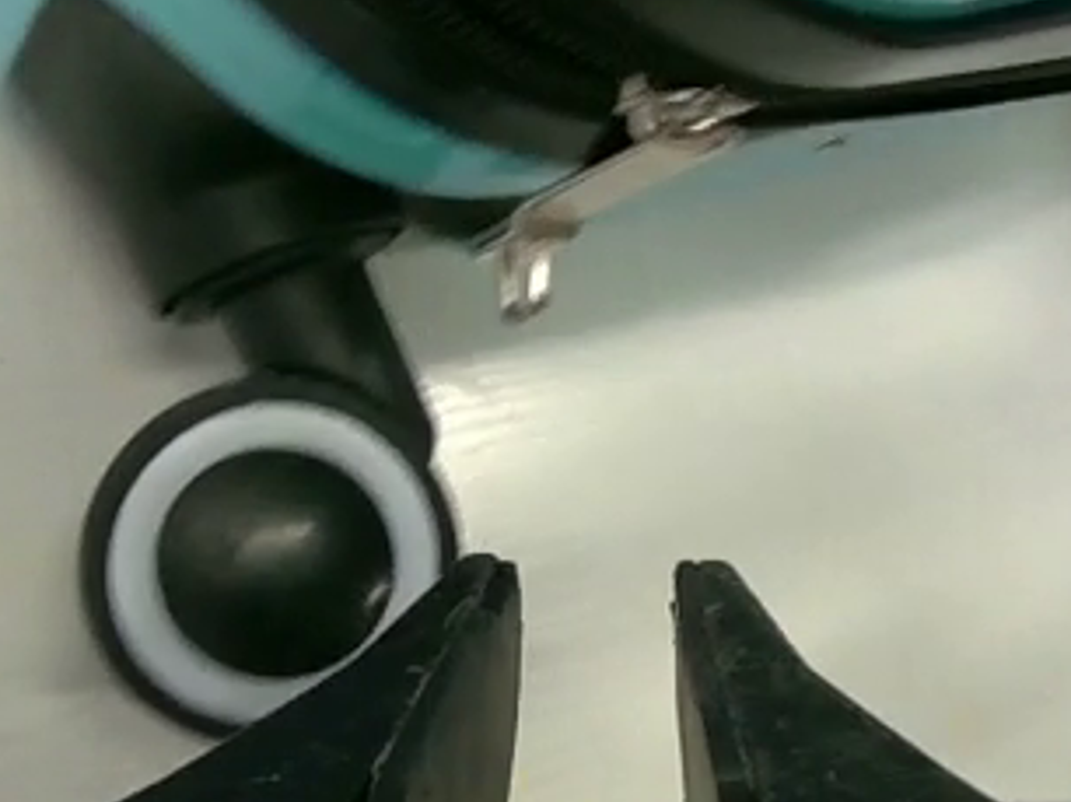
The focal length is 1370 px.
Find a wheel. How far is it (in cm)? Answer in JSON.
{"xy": [264, 527], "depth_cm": 20.1}
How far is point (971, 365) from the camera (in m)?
0.38
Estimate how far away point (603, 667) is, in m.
0.29
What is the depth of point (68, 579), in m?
0.23
